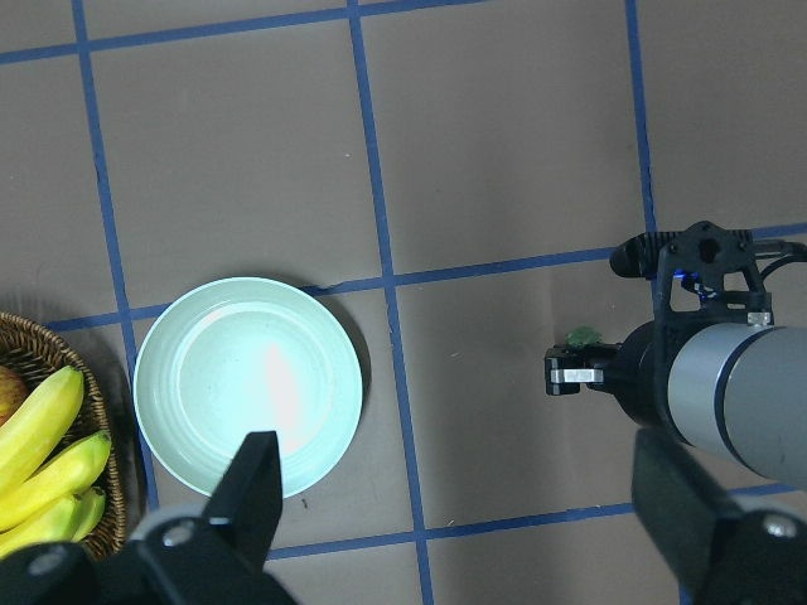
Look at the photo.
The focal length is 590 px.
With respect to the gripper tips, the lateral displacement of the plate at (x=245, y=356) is 168 mm left.
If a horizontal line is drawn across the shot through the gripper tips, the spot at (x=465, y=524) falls below it.
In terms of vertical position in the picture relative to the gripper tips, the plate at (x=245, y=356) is further up.
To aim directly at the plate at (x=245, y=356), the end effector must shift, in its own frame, down.
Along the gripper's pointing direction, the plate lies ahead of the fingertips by 348 mm.
